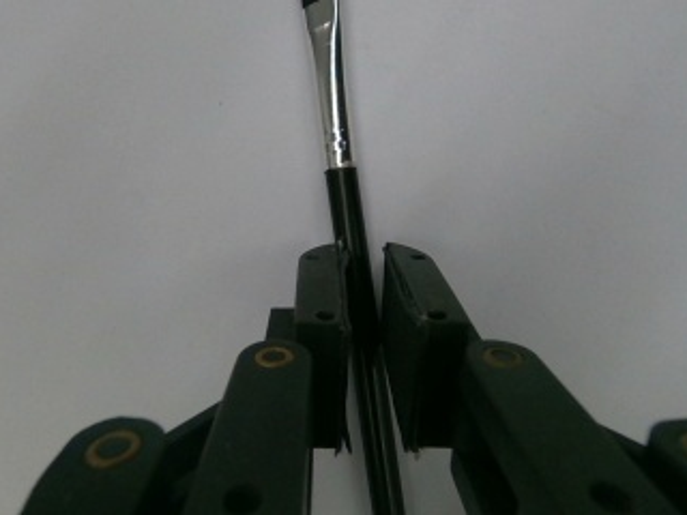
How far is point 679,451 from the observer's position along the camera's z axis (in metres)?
0.058

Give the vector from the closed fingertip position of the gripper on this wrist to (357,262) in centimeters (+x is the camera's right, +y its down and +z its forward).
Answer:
(0.0, -0.6, -1.9)

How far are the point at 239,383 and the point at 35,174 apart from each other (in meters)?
0.090

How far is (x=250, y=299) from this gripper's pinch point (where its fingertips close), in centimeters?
2.5

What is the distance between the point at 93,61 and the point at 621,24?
12.6cm

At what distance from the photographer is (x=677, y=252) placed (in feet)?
0.359

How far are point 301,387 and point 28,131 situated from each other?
102 millimetres

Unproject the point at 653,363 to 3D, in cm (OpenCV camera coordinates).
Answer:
(7.0, 2.4, 10.9)

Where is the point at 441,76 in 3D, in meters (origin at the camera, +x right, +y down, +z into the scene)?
(0.023, -0.043, 0.111)

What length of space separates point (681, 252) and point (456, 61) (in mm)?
67

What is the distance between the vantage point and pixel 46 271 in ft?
0.368

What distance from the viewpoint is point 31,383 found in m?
0.112

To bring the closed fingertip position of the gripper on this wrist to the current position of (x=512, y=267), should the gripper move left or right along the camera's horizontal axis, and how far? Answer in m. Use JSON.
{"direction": "right", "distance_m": 0.036}

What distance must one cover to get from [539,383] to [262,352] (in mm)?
39

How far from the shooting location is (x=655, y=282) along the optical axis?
0.109 m

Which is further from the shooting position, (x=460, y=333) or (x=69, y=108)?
(x=69, y=108)

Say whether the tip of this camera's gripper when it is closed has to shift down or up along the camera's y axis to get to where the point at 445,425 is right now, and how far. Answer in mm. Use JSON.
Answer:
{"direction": "down", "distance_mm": 21}

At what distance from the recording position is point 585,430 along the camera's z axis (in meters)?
0.057

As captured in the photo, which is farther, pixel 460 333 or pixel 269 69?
pixel 269 69

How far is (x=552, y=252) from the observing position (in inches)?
4.33

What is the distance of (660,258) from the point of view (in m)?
0.110

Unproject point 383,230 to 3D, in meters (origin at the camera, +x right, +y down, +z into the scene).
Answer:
(0.008, -0.006, 0.101)

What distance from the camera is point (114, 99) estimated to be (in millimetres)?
112
